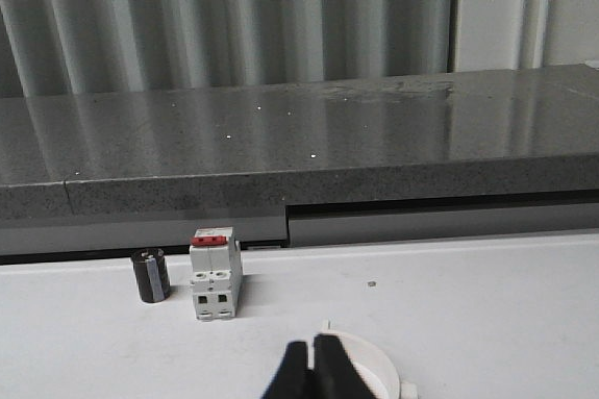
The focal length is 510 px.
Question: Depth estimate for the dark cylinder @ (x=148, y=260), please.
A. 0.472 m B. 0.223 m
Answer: A

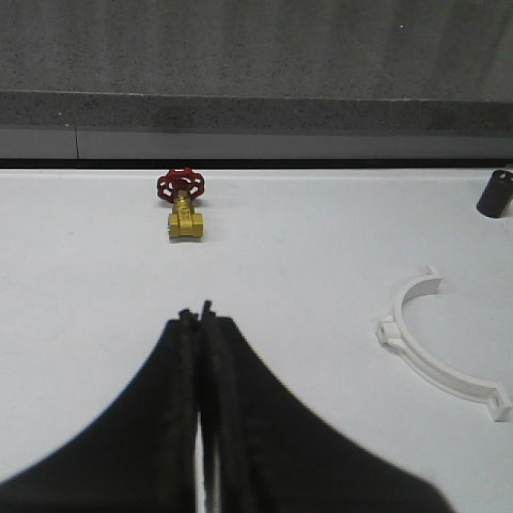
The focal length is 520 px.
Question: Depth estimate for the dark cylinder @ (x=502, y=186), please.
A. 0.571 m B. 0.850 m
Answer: A

